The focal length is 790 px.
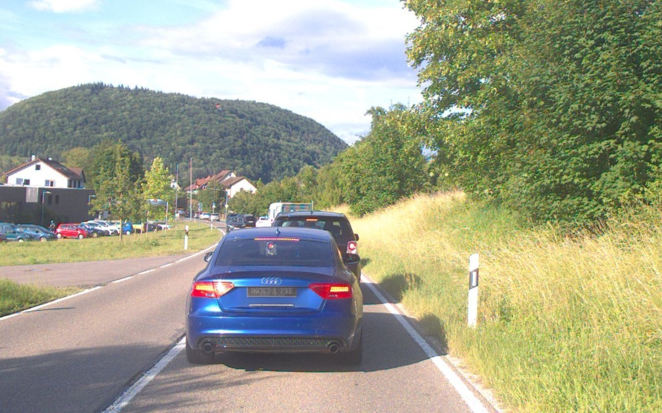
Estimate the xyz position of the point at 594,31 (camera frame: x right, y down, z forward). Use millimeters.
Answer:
(5863, -3704, 17590)

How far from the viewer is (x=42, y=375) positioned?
7.55 m

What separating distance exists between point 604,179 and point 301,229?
11190 millimetres

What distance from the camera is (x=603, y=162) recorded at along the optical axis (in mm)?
18956

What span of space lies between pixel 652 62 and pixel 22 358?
13970mm

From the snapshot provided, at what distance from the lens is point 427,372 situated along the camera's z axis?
313 inches

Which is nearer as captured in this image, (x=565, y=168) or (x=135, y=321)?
(x=135, y=321)

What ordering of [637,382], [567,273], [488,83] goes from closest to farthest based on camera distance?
[637,382] → [567,273] → [488,83]

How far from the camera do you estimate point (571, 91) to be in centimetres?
1862

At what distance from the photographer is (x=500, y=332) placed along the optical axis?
31.5 ft

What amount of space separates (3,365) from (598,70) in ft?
47.2

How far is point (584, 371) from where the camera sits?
7042 millimetres

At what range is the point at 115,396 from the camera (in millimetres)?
6803

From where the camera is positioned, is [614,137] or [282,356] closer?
[282,356]

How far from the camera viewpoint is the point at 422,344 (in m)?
9.73

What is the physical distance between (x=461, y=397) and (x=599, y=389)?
116 centimetres

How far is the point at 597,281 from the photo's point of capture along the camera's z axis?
10.3 metres

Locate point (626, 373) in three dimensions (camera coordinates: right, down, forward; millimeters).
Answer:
(2608, 1402, 6941)

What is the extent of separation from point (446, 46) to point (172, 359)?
18.7 meters

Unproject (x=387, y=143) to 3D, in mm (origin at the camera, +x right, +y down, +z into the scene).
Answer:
(4124, -4386, 57793)

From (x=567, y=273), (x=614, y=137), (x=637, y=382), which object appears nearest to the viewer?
(x=637, y=382)

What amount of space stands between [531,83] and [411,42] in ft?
20.3

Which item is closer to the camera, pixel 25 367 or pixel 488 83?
pixel 25 367
